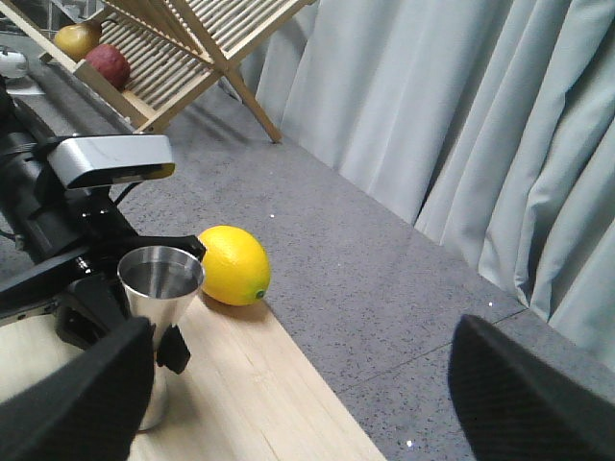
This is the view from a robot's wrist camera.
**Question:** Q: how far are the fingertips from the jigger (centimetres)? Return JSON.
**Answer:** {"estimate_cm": 17.6}

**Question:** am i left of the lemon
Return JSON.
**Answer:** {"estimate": false}

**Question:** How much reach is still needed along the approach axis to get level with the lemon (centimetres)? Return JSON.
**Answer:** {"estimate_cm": 26.7}

